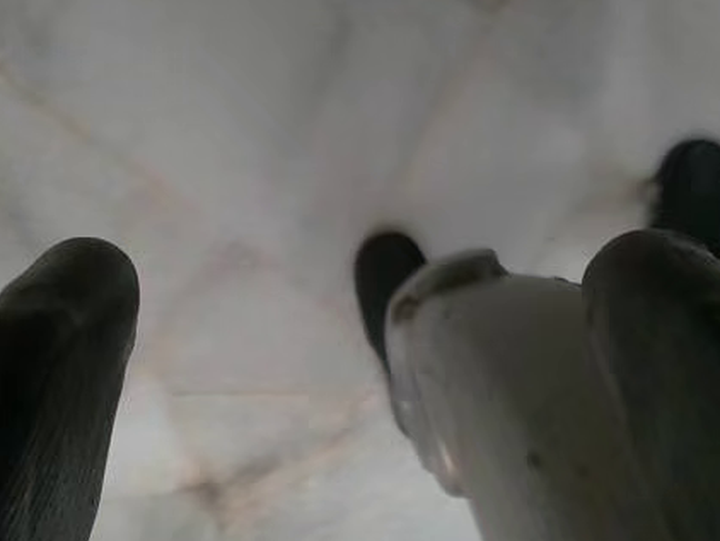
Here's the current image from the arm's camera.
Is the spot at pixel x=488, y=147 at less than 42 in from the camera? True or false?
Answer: True
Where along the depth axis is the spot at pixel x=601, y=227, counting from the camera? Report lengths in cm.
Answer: 59 cm
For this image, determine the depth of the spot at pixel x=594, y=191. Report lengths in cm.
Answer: 59 cm
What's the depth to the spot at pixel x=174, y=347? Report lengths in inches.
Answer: 24 in
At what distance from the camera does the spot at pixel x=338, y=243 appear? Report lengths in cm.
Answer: 59 cm
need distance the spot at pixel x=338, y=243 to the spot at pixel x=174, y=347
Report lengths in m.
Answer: 0.17 m
